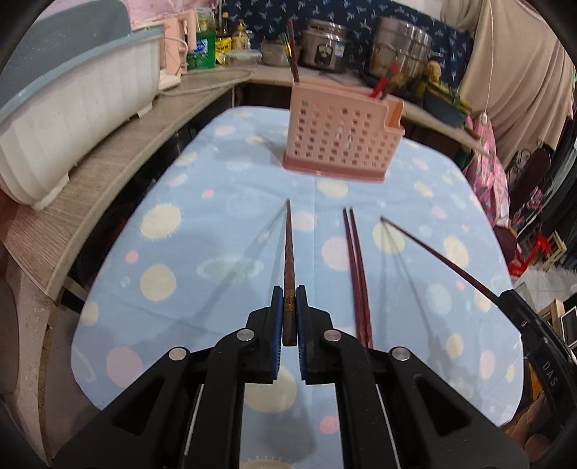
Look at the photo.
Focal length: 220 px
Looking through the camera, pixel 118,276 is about 8.2 in away.
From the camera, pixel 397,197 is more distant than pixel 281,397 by 7.2 in.
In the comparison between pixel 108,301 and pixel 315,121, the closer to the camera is pixel 108,301.
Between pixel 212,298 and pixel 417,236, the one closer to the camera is pixel 212,298.
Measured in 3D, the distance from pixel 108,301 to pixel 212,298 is 5.3 in.
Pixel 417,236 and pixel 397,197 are 3.2 in apart.
